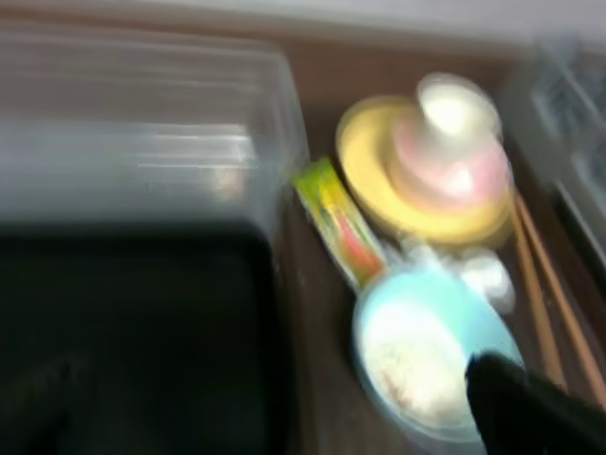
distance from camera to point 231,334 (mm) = 311
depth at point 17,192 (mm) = 324
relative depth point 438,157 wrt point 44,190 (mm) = 52
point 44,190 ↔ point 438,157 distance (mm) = 344
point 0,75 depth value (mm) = 325
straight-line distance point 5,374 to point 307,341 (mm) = 211
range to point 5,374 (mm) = 263
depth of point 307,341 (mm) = 321
